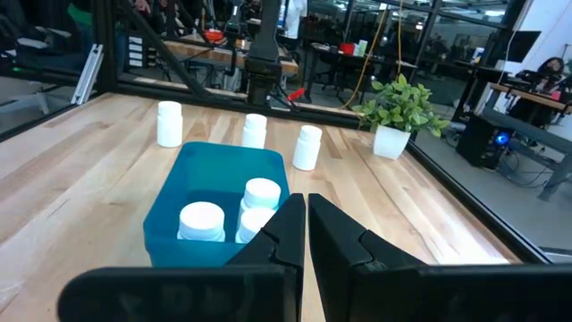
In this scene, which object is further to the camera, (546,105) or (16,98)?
(546,105)

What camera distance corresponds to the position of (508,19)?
3428 millimetres

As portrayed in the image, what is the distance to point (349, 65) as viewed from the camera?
366.9 cm

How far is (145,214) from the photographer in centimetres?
33.1

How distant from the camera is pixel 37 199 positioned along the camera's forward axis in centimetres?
31.9

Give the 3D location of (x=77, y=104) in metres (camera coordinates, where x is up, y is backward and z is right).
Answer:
(0.113, -0.578, -0.415)

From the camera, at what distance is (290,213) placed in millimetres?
87

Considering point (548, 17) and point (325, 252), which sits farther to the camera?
point (548, 17)

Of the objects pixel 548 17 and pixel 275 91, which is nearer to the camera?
pixel 275 91

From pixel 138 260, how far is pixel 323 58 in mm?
3710

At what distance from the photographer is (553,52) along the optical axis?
3.381 meters

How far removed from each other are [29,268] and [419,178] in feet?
1.867

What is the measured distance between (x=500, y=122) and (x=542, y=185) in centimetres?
74.2

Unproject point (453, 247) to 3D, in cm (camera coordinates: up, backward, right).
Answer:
(-11.4, -37.7, 22.1)

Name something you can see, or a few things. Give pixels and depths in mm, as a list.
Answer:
- white pot [391, 142]: 591 mm

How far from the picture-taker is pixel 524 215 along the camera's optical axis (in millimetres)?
2334

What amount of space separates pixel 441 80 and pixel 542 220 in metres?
2.123

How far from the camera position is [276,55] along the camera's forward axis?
2.188 feet
